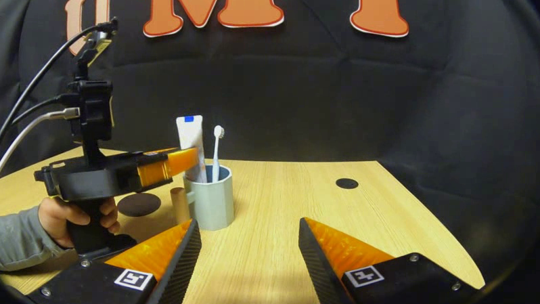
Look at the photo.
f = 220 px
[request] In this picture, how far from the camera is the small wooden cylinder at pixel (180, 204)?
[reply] approx. 273 millimeters
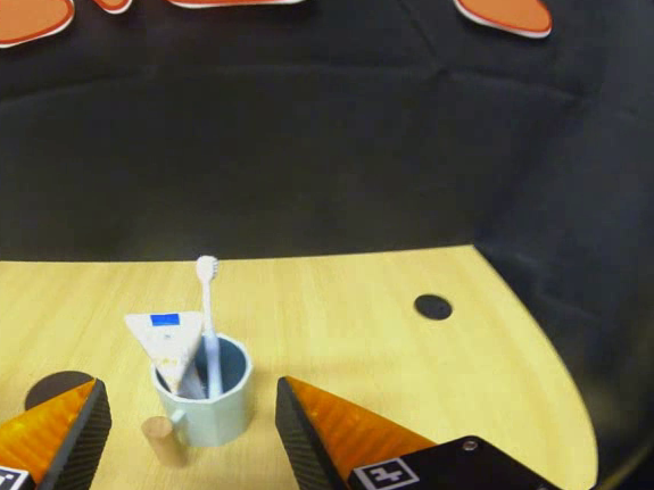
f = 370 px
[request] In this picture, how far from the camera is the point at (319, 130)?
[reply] approx. 407 millimeters
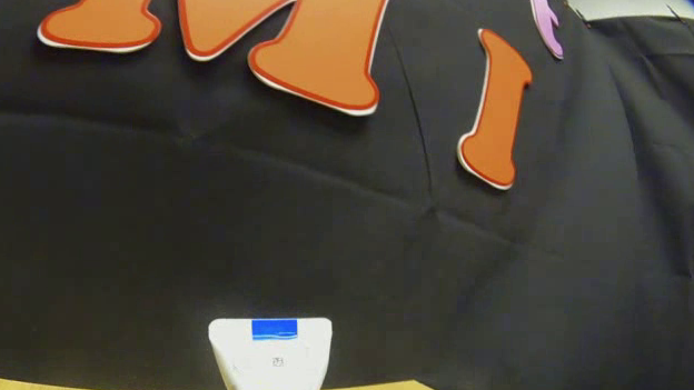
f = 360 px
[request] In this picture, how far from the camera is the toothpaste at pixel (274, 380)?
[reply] approx. 118 millimeters
